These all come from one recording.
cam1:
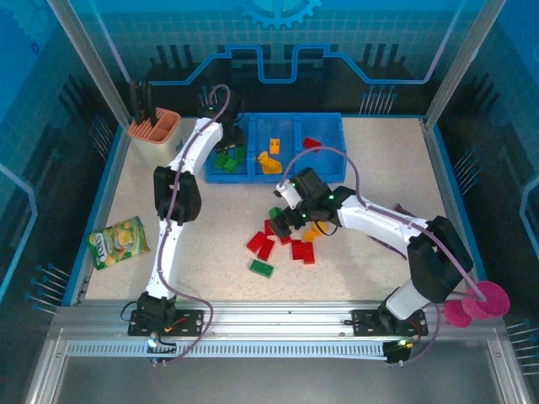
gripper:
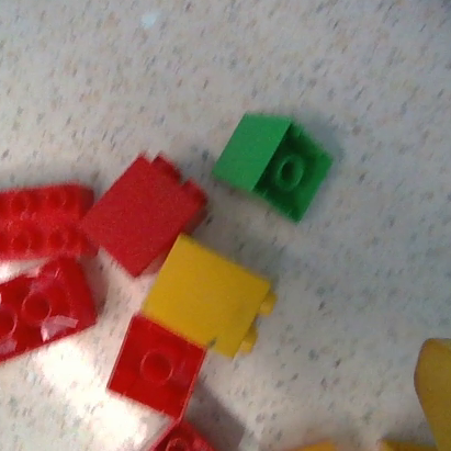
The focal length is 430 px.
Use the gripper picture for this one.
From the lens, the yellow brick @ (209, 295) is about 156 mm away.
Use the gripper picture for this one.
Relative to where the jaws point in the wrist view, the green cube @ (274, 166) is 11 mm up.
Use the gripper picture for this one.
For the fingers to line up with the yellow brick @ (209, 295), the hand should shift 3 mm to the right.
